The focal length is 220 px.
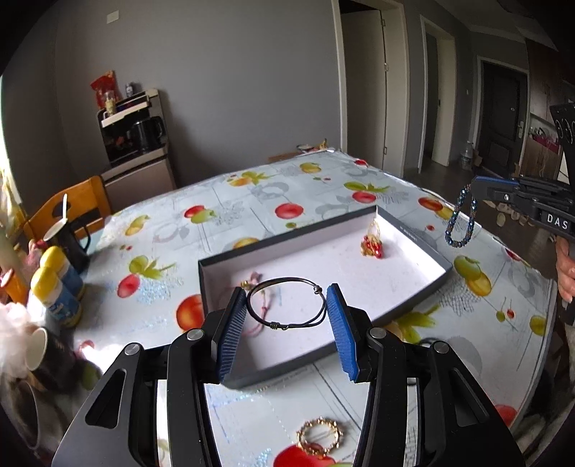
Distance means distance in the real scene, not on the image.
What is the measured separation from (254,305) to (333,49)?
5.849ft

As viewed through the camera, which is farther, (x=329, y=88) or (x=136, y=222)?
(x=329, y=88)

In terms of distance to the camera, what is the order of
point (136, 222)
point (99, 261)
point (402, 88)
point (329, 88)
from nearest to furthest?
point (99, 261), point (136, 222), point (329, 88), point (402, 88)

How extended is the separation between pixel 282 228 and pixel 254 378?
0.854ft

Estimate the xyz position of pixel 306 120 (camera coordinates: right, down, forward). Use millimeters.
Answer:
(133, -850, 1450)

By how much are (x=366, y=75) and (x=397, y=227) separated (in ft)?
7.173

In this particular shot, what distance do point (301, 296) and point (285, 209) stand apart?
21.4 centimetres

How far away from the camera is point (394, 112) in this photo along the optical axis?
1893 mm

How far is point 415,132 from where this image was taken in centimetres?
196.5

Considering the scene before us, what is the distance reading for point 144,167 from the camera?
858 millimetres

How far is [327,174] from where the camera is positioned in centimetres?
55.6

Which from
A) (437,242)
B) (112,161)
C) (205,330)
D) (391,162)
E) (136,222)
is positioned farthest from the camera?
(391,162)

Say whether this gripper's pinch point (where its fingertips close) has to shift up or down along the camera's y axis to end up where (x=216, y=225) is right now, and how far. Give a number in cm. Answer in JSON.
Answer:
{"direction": "up", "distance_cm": 5.9}

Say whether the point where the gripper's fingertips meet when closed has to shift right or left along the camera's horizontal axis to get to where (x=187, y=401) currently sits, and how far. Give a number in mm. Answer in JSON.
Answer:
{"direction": "left", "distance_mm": 28}

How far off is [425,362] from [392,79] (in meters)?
2.550

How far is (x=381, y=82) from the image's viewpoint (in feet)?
5.779

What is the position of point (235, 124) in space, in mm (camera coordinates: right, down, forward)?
(-334, -726, 1261)

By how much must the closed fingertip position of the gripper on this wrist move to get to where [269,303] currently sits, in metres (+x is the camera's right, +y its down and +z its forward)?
(-0.022, 0.046, 0.131)

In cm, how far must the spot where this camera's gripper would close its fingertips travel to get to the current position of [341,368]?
12.7

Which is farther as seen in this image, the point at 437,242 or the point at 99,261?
the point at 99,261

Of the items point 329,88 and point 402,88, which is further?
point 402,88

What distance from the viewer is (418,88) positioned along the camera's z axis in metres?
1.646

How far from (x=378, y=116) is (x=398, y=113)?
0.232 meters

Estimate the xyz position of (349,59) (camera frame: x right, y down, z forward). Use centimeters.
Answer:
(57.5, -167.0, 151.5)

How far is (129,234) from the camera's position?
0.421m

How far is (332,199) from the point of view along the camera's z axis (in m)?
0.451

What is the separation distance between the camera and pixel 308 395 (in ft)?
0.565
